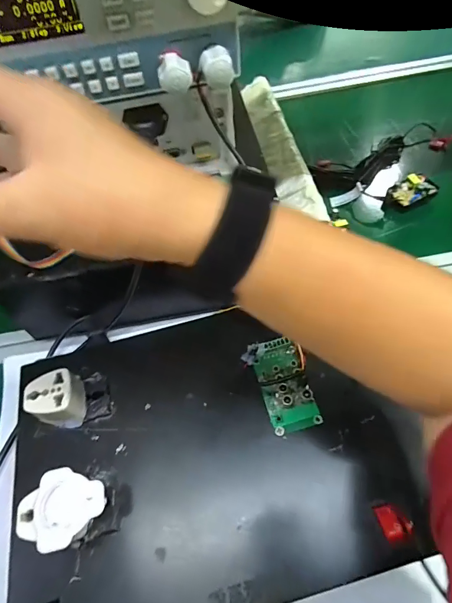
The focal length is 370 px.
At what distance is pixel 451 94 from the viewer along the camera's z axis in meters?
0.719

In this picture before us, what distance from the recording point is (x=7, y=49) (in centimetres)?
24.4

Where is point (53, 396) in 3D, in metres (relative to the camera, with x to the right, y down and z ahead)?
(-0.139, 0.077, 0.296)

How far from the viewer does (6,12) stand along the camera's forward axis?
0.753 feet

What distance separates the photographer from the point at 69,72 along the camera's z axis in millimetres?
258

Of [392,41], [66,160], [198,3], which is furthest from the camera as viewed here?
[392,41]

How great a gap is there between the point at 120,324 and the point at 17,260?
117 millimetres

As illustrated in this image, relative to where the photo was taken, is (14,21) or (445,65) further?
(445,65)

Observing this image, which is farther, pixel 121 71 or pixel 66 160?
pixel 121 71

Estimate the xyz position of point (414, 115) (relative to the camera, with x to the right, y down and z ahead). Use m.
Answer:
(0.376, -0.371, 0.730)

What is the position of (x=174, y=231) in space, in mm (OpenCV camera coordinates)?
(-20, -27, 143)

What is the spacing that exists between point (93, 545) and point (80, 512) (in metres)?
0.044

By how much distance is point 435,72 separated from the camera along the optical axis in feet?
2.245

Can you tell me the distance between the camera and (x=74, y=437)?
309 millimetres

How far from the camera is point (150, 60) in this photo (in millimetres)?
263

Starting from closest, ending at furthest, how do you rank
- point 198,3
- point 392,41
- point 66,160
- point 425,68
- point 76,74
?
point 66,160
point 198,3
point 76,74
point 425,68
point 392,41

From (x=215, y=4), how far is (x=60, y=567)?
39.5cm

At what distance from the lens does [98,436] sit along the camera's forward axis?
0.309 m

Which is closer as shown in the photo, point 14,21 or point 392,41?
point 14,21

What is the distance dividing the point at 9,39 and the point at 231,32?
14.8 cm

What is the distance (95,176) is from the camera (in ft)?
0.451

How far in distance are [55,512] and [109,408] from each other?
0.294 ft

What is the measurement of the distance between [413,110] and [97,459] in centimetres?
81.4
